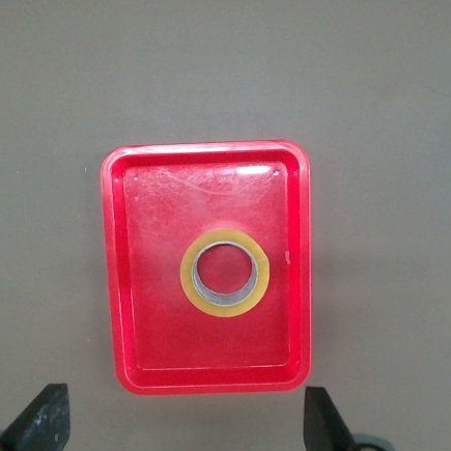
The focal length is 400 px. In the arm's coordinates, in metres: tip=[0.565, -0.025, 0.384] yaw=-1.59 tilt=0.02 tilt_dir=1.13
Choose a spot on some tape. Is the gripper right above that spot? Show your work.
Tape: pixel (226, 273)
Spot straight below the gripper: (212, 263)
Offset right in the picture ≈ 0.019 m
Offset up in the picture ≈ -0.014 m
Picture right, in the arm's axes = (cos(yaw), sin(yaw)) = (cos(-1.59), sin(-1.59)) = (-0.019, -1.000)
Picture up, in the arm's axes = (-sin(yaw), cos(yaw)) = (1.000, -0.019)
Move = offset right * picture right + offset up * picture up = 0.019 * (-0.019, -1.000) + (-0.014) * (1.000, -0.019) = (-0.014, -0.019) m
Target = tip + move = (0.565, -0.025) + (-0.014, -0.019) = (0.551, -0.044) m
Length of the move = sqrt((-0.014)^2 + (-0.019)^2) = 0.024 m
Lined up (within 0.02 m)? 0.024 >= 0.02, so no
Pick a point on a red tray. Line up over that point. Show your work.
Red tray: pixel (204, 171)
Spot straight below the gripper: (212, 263)
Offset right in the picture ≈ -0.007 m
Offset up in the picture ≈ 0.125 m
Picture right, in the arm's axes = (cos(yaw), sin(yaw)) = (cos(-1.59), sin(-1.59)) = (-0.019, -1.000)
Picture up, in the arm's axes = (-sin(yaw), cos(yaw)) = (1.000, -0.019)
Move = offset right * picture right + offset up * picture up = -0.007 * (-0.019, -1.000) + 0.125 * (1.000, -0.019) = (0.125, 0.005) m
Target = tip + move = (0.565, -0.025) + (0.125, 0.005) = (0.690, -0.020) m
Length of the move = sqrt(0.125^2 + 0.005^2) = 0.125 m
Already lined up (within 0.02 m)? 0.125 >= 0.02, so no
